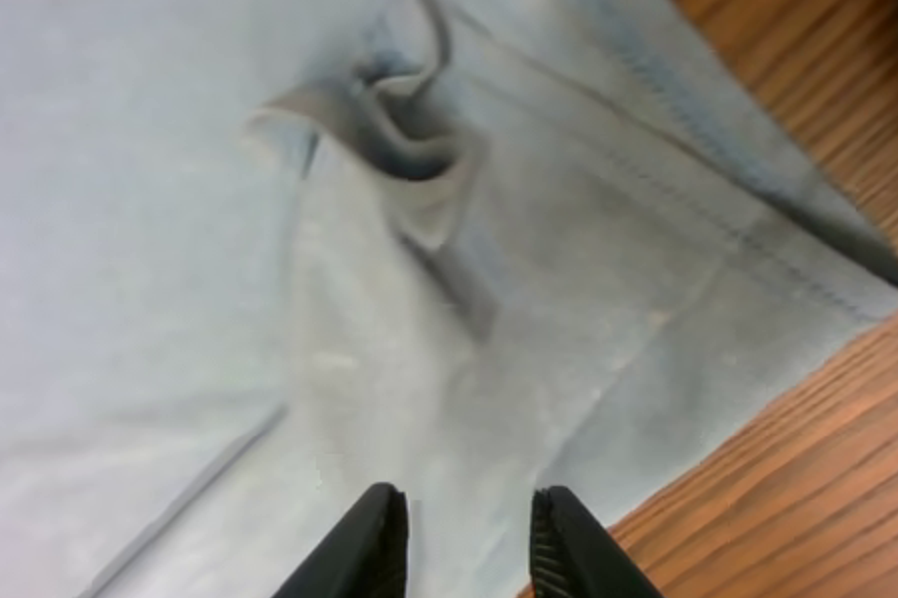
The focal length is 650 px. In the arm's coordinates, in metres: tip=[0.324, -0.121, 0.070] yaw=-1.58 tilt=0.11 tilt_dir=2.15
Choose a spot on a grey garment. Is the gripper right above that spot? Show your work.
Grey garment: pixel (545, 313)
Spot straight below the gripper: (495, 277)
Error right in the image ≈ 0.012 m
Error up in the image ≈ -0.010 m
Image right, in the arm's axes = (cos(yaw), sin(yaw)) = (cos(-1.58), sin(-1.58)) = (-0.009, -1.000)
Image up, in the arm's axes = (-sin(yaw), cos(yaw)) = (1.000, -0.009)
Move = error right * image right + error up * image up = 0.012 * (-0.009, -1.000) + (-0.010) * (1.000, -0.009) = (-0.010, -0.012) m
Target = tip + move = (0.324, -0.121) + (-0.010, -0.012) = (0.314, -0.133) m
Length of the move = sqrt((-0.010)^2 + (-0.012)^2) = 0.016 m
Lined up (within 0.02 m)? 0.016 < 0.02, so yes
